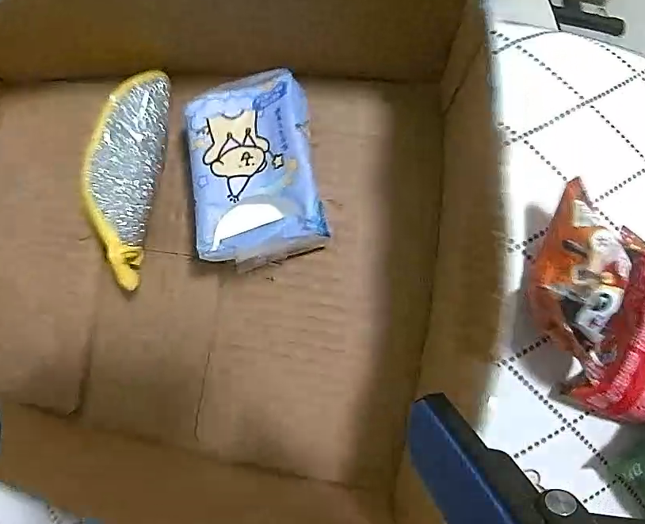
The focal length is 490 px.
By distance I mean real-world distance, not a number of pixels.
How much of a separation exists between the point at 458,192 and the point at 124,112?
18.5 cm

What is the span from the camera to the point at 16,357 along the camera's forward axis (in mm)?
265

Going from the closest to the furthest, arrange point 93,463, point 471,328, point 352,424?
point 471,328, point 93,463, point 352,424

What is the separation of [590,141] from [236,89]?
0.215 metres

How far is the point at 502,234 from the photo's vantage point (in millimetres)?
153

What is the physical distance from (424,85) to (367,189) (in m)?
0.072

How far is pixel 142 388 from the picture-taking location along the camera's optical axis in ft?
0.852

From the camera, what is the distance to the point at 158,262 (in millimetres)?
268

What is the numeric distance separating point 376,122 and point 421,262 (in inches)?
3.16

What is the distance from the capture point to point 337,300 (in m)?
0.258

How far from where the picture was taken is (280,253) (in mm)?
238

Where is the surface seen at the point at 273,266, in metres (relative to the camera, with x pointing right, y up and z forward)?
(-0.026, -0.003, 0.262)

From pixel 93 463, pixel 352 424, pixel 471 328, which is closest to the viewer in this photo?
pixel 471 328

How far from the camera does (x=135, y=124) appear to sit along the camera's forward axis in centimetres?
25.6

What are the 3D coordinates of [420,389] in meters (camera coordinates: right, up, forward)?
(0.051, -0.063, 0.239)

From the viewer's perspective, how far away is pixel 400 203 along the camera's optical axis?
0.856 ft

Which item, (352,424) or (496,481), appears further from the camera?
(352,424)

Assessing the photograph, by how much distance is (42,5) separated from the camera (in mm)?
207

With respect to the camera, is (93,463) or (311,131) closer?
(93,463)

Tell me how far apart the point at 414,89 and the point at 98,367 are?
245 millimetres

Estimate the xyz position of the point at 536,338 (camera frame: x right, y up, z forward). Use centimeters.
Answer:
(12.3, -4.2, 25.6)

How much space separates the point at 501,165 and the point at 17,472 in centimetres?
23.3

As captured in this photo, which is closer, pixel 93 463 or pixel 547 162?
pixel 93 463
